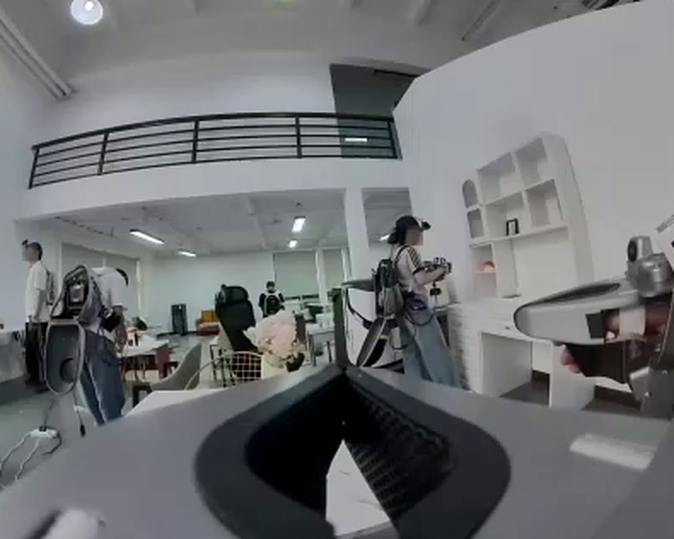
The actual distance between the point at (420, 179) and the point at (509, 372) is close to 2.59 m.
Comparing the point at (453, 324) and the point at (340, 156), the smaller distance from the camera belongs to the point at (453, 324).
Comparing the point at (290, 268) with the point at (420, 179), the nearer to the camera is the point at (420, 179).
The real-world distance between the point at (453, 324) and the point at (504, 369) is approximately 0.58 m.
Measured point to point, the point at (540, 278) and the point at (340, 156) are 3.09 m apart.
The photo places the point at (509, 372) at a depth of 1.90 m.
